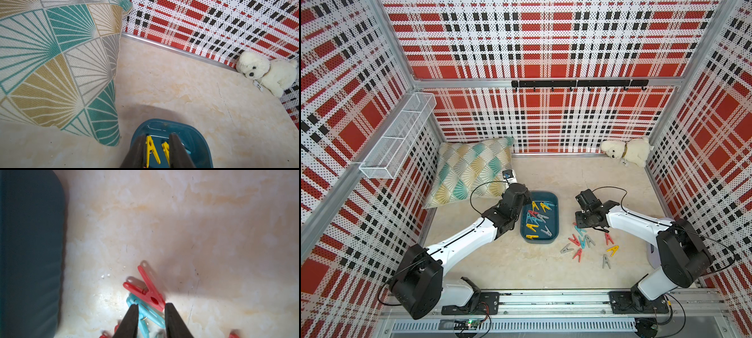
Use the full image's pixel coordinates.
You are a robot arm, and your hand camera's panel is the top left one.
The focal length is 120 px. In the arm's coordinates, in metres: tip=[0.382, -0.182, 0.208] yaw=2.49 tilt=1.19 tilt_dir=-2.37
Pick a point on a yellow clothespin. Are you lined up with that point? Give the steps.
Yellow clothespin: at (150, 148)
Spot straight below the gripper: (123, 164)
Offset right in the picture ~ 0.054 m
Offset up in the picture ~ 0.027 m
Picture right, in the arm's axes = (cos(yaw), sin(yaw)) = (cos(2.49), sin(2.49)) = (-0.795, 0.606)
Picture up, in the arm's axes = (-sin(yaw), cos(yaw)) = (-0.606, -0.795)
Move = offset right * picture right + offset up * picture up = 0.054 * (-0.795, 0.606) + 0.027 * (-0.606, -0.795) = (-0.059, 0.011) m
New position = tip + move = (0.382, -0.182) + (-0.059, 0.011) = (0.323, -0.171) m
Distance to move = sqrt((-0.059)**2 + 0.011**2) = 0.060 m
Lined up (within 0.02 m)? 0.060 >= 0.02, so no
